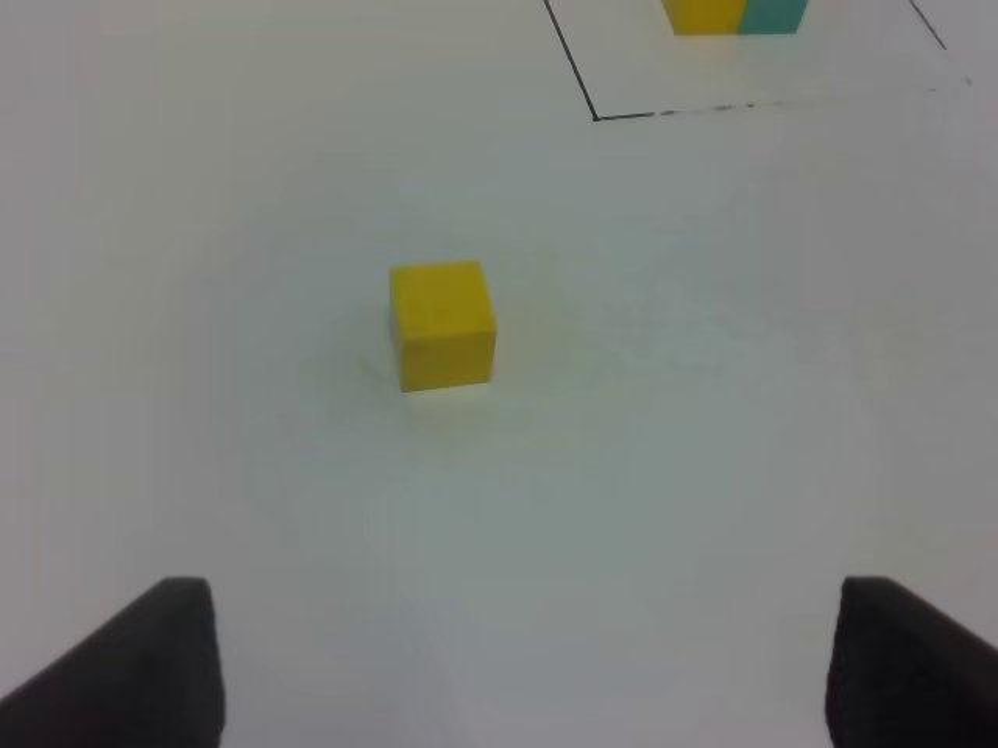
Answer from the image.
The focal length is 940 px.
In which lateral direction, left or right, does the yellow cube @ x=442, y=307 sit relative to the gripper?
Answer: Left
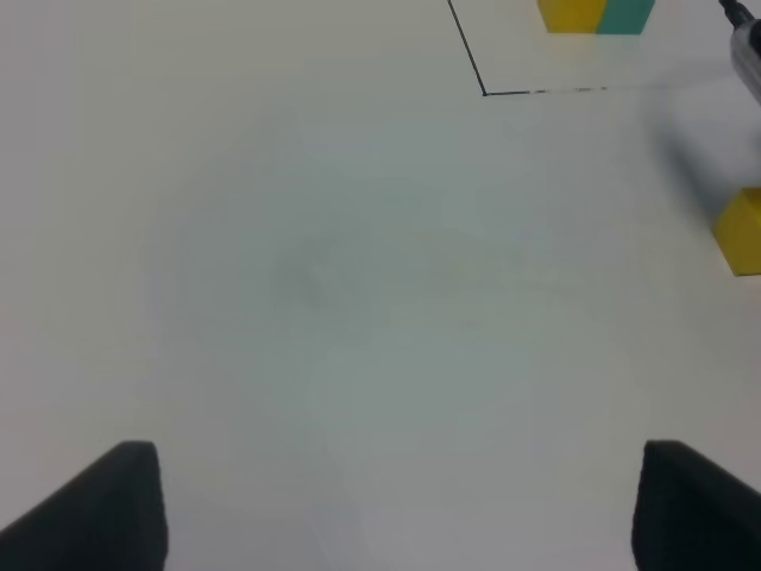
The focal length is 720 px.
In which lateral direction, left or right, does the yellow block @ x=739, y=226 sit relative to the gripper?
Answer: Right
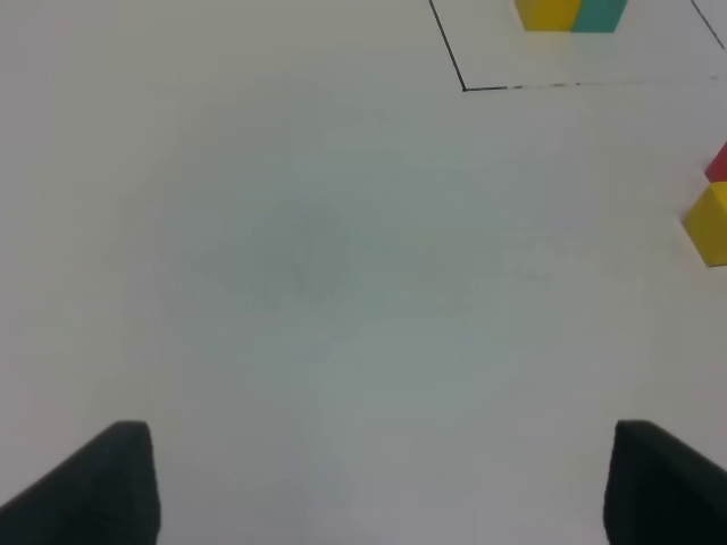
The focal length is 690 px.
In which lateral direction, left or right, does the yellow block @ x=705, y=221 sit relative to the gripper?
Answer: Right
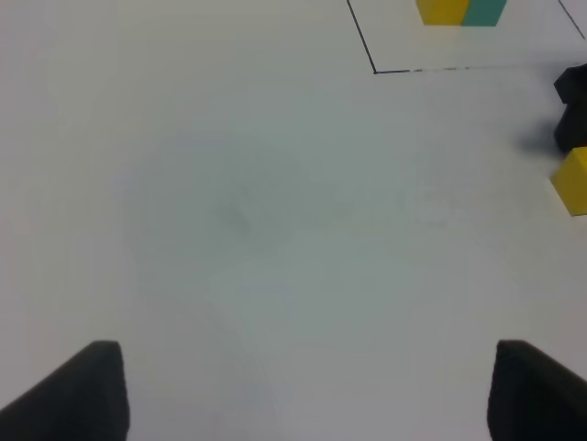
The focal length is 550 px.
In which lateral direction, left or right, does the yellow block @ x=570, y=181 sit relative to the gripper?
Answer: Right
